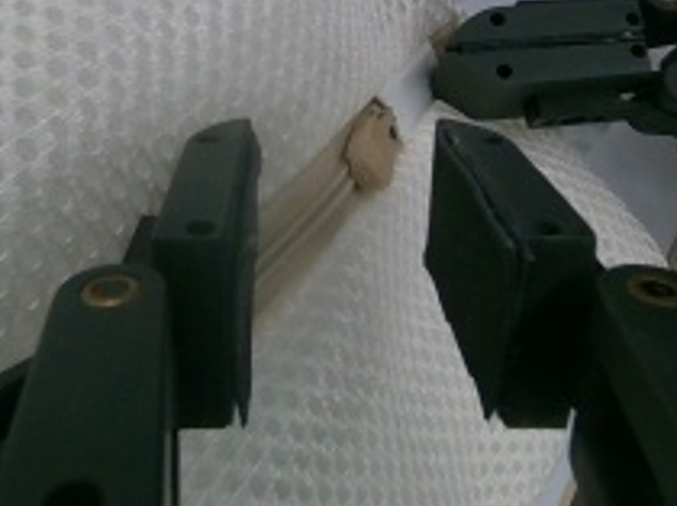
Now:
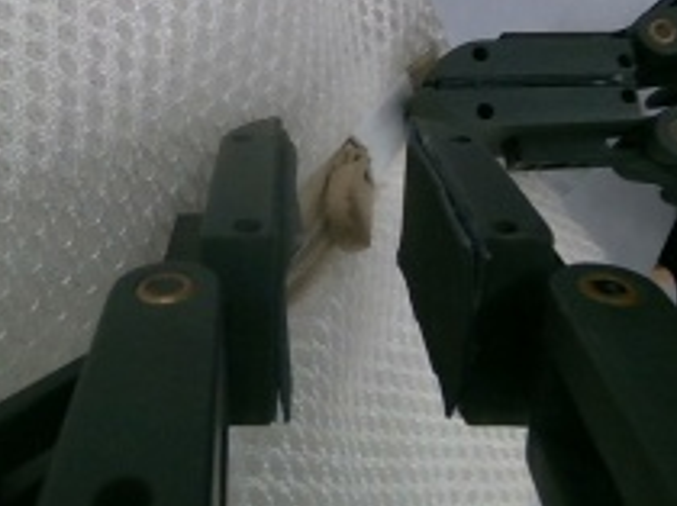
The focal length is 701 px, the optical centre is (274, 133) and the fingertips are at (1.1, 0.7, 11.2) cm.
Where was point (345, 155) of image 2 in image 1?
[369, 114]
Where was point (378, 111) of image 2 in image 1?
[403, 75]
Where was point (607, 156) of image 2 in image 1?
[621, 108]
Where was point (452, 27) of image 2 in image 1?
out of view
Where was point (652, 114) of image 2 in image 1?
[663, 67]
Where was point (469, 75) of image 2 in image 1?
[487, 39]
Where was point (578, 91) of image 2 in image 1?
[590, 49]
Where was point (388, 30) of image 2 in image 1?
[409, 1]
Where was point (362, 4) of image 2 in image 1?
out of view
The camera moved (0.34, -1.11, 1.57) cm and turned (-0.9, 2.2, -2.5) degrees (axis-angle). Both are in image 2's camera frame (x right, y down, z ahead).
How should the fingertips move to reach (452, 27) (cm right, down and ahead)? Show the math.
Match in image 1: out of view, so can't triangulate
Depth by eye ≈ 18.5 cm
Right of the camera = (x − centre x) × depth / focal length = (452 − 274) × 18.5 / 701 = 4.7 cm
Down from the camera = (y − centre y) × depth / focal length = (27 − 133) × 18.5 / 701 = -2.8 cm
Offset = (right, down, depth) − fingertips = (4.7, -2.8, 18.5) − (1.1, 0.7, 11.2) = (3.6, -3.5, 7.3) cm
Between the fingers? no
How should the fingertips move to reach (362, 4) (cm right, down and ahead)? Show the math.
Match in image 1: out of view, so can't triangulate
Depth by eye ≈ 14.8 cm
Right of the camera = (x − centre x) × depth / focal length = (362 − 274) × 14.8 / 701 = 1.9 cm
Down from the camera = (y − centre y) × depth / focal length = (4 − 133) × 14.8 / 701 = -2.7 cm
Offset = (right, down, depth) − fingertips = (1.9, -2.7, 14.8) − (1.1, 0.7, 11.2) = (0.8, -3.4, 3.6) cm
Between the fingers? no
